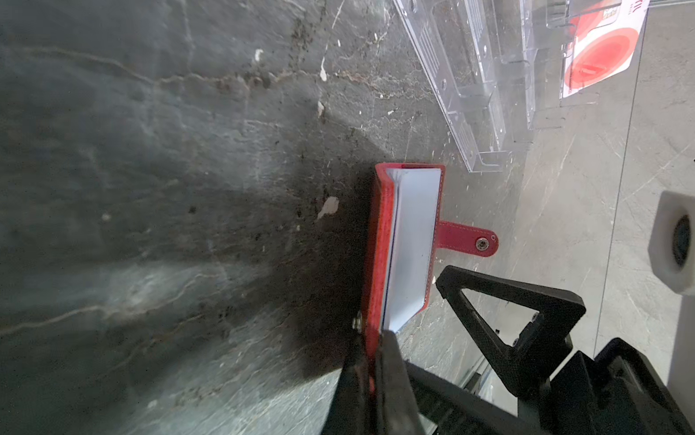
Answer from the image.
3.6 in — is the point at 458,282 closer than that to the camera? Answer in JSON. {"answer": false}
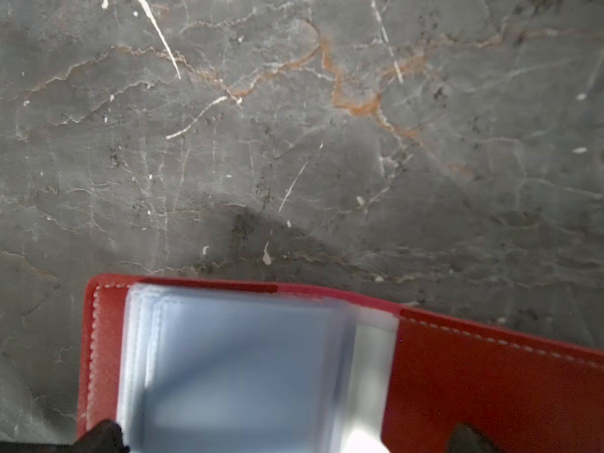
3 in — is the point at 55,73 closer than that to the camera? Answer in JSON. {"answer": false}
